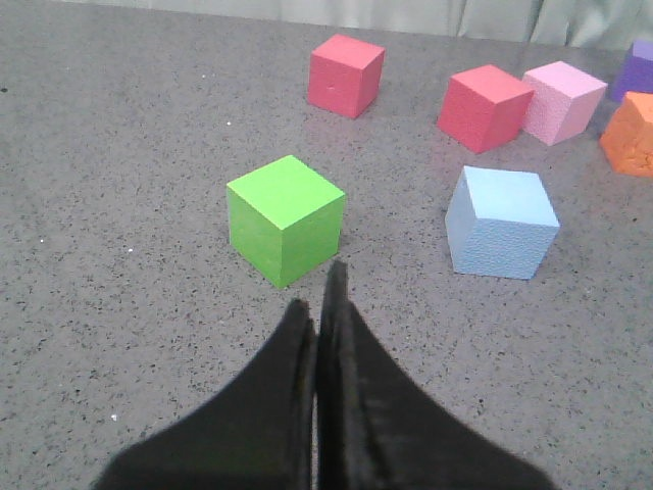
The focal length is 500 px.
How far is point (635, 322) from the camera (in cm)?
36.9
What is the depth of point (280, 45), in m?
0.660
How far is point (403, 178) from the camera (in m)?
0.472
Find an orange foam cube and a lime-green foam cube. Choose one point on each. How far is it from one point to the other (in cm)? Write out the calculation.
Orange foam cube: at (626, 140), depth ≈ 49.5 cm
Lime-green foam cube: at (287, 209), depth ≈ 33.3 cm
Gap in the image plane ≈ 32.9 cm
Depth gap = 49.5 − 33.3 = 16.2 cm
Distance = √(gap in the image plane² + depth gap²) = √(32.9² + 16.2²) = 36.7 cm
